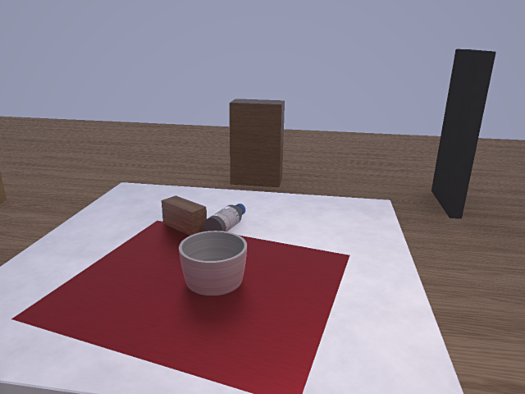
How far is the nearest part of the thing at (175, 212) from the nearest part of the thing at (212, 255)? 127 millimeters
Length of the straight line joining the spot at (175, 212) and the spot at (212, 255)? 195 millimeters
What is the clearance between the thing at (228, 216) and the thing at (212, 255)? 102 millimeters
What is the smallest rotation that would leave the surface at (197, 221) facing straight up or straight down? 90°
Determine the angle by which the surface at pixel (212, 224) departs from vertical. 0°
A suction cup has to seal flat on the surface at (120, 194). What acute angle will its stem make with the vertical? 0°
